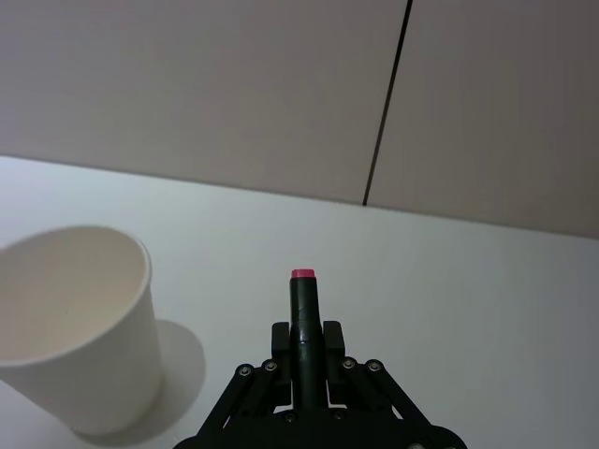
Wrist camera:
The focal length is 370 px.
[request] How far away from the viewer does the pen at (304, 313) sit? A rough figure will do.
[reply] The depth is 0.17 meters.
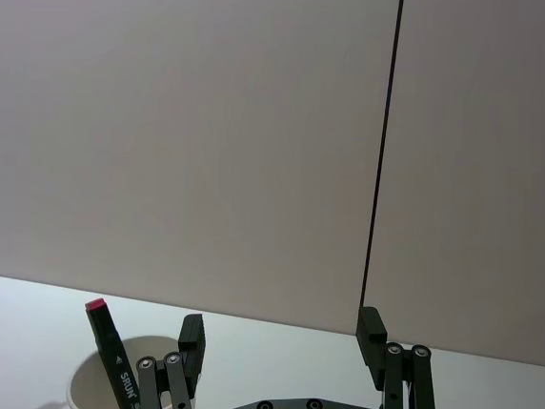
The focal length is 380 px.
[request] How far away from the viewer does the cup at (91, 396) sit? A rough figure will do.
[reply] The depth is 0.28 meters.
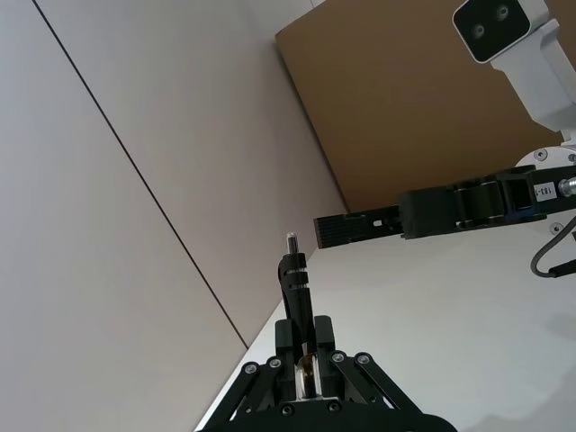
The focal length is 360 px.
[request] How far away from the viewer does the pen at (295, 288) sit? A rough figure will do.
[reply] The depth is 0.16 meters.
